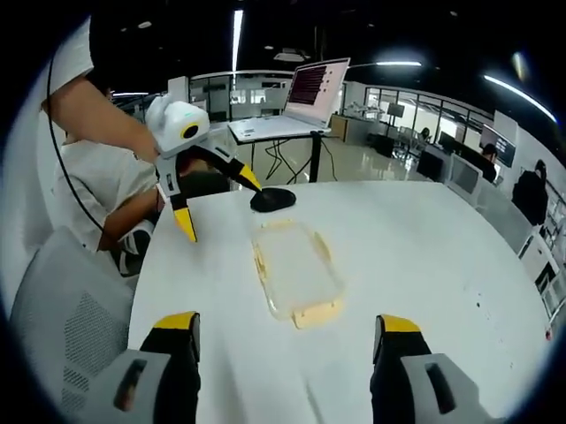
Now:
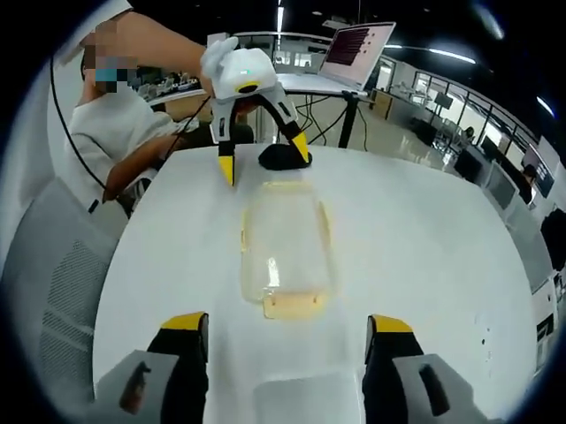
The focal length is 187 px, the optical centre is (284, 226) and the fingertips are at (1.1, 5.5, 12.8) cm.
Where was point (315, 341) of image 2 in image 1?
[342, 336]
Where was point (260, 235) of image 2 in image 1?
[271, 266]
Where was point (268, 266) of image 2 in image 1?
[287, 288]
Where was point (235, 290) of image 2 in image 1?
[265, 312]
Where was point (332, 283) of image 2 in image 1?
[341, 290]
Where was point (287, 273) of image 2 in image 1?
[304, 290]
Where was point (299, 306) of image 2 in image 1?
[321, 312]
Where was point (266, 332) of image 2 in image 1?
[300, 340]
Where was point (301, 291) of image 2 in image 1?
[319, 302]
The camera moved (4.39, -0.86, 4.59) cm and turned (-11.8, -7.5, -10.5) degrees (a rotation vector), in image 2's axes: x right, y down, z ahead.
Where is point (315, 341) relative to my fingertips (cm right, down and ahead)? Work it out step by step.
Same point in image 1: (342, 336)
Lens distortion: too large to triangulate
Depth: about 15.9 cm
Right of the camera: about 3.1 cm
Down from the camera: about 11.5 cm
Offset = (right, down, depth) - fingertips = (3.1, 11.5, 15.9) - (1.1, 5.5, 12.8) = (2.0, 6.0, 3.1) cm
Between the fingers? no
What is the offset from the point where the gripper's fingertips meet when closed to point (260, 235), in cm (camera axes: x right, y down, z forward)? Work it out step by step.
Same point in image 1: (271, 266)
Lens distortion: small
Corrected for the turn = (271, 266) rotated by (11.8, 7.5, 10.5) degrees = (292, 226)
Shift in x = 292 - 260 = 32 px
Pixels from centre = 292 - 284 = 8 px
Depth = (focal length * move right - pixels from centre * move ahead) / shift = (187 * 4.39 - 8 * 4.59) / 32 = (820.93 - 36.72) / 32 = 784.21 / 32 = 24.5 cm
Right of the camera = (x - centre x) * depth / focal length = (260 - 284) * 24.5 / 187 = -3.1 cm
Down from the camera = (y - centre y) * depth / focal length = (235 - 226) * 24.5 / 187 = 1.2 cm
Offset = (right, down, depth) - fingertips = (-3.1, 1.2, 24.5) - (1.1, 5.5, 12.8) = (-4.2, -4.3, 11.7) cm
Between the fingers? no
